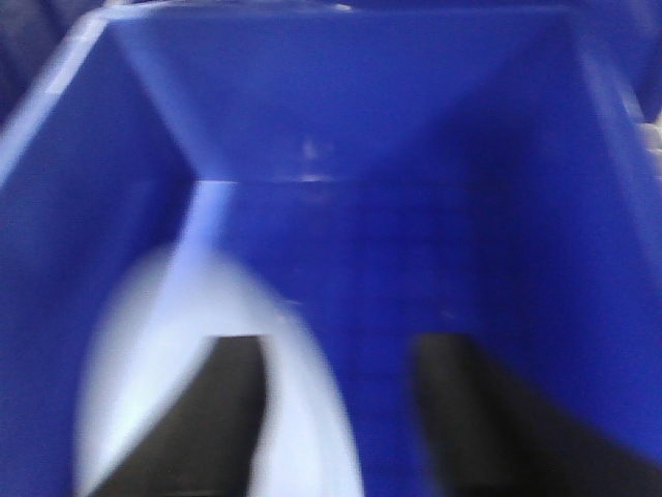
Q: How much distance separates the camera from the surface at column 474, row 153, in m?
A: 0.439 m
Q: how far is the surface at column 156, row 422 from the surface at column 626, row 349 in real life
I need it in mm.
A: 225 mm
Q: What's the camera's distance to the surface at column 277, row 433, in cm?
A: 32.9 cm
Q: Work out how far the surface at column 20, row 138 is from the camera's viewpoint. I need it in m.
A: 0.296 m
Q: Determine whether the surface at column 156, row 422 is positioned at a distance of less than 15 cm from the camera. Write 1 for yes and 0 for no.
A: 1
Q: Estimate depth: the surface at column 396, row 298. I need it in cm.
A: 40.5 cm
